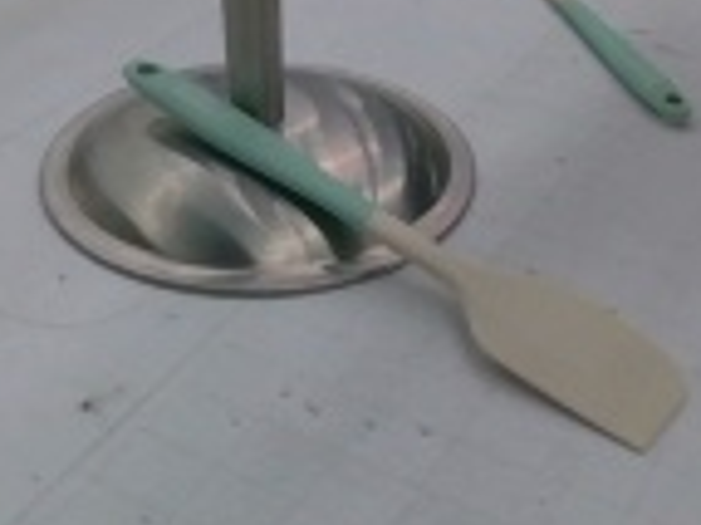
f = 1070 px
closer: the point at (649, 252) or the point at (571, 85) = The point at (649, 252).
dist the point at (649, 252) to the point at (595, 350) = 59mm.
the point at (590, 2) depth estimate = 502mm.
